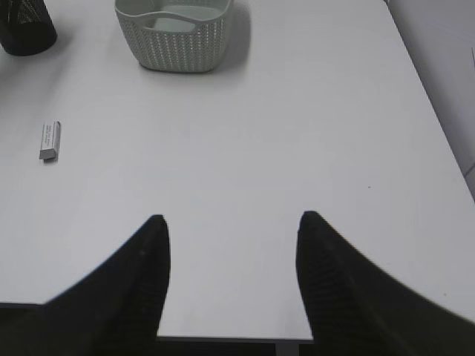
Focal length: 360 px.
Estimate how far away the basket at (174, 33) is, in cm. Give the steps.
Physical size ≈ 13.4 cm
Edges: (125, 36), (227, 36)
Apparent size = 227 - 125 = 102 px
Distance = focal length × physical size / apparent size = 360 × 13.4 / 102 = 47.3 cm
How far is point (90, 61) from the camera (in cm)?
52.4
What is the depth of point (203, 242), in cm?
35.8
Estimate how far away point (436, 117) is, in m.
0.474
